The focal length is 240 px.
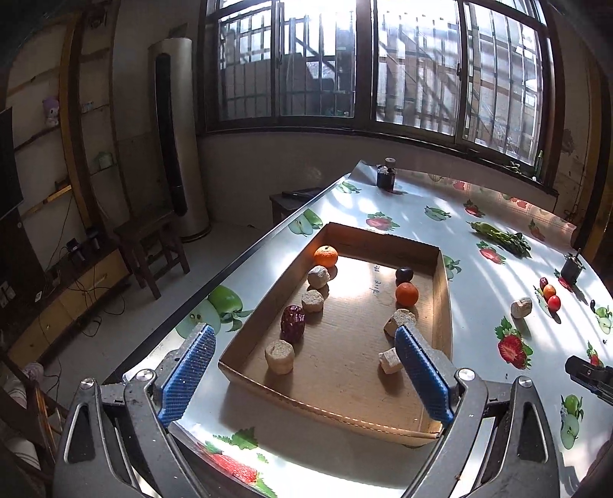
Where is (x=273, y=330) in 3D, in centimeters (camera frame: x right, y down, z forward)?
(-3.7, 8.4, 26.5)

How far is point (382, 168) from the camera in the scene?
67.3 centimetres

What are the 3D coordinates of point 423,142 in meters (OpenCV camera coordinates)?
(0.672, -0.663, 1.109)

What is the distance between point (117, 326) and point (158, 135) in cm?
142.3

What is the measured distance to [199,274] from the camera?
1509 millimetres

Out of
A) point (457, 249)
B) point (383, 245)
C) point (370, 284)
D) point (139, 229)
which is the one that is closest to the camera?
point (370, 284)

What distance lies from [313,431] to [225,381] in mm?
102

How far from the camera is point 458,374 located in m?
0.06

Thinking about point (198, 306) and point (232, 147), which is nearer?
point (198, 306)

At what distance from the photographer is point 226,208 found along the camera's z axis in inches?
78.77

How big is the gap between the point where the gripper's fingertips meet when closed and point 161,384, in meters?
0.09

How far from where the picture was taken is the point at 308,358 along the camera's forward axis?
0.23 m

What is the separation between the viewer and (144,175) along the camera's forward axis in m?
1.44

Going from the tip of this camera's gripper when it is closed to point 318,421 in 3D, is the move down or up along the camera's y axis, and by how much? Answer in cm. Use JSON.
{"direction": "down", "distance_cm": 11.0}

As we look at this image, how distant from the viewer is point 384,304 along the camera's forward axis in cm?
29.5

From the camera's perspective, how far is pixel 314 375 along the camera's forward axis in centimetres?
21.8

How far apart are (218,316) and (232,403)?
0.364ft

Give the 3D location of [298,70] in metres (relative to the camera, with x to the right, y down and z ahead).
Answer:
(-0.050, -1.321, 1.272)

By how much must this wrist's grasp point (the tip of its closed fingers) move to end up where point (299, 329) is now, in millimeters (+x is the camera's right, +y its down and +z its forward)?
(-7, 42, 114)

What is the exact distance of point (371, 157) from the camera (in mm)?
1283

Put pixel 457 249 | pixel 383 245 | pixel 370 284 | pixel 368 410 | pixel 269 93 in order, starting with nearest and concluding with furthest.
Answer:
1. pixel 368 410
2. pixel 370 284
3. pixel 383 245
4. pixel 457 249
5. pixel 269 93

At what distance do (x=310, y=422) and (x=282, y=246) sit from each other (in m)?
0.27

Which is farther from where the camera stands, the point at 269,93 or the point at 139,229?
the point at 269,93

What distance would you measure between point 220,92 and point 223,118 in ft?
0.85

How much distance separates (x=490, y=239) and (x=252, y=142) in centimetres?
160.3

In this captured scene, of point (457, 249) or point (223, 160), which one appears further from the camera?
point (223, 160)

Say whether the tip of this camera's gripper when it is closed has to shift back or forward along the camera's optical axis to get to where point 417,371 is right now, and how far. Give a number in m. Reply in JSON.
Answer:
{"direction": "back", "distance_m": 0.049}
